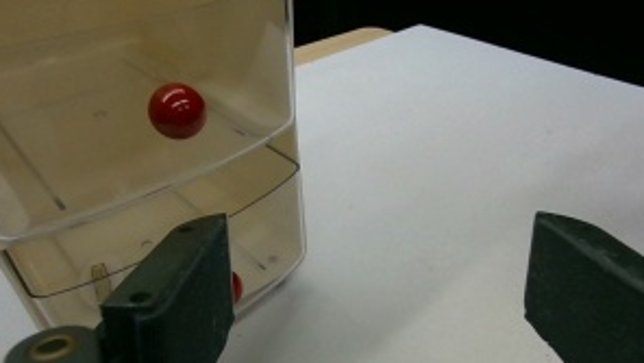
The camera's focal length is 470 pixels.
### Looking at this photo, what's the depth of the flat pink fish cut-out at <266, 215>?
Flat pink fish cut-out not found

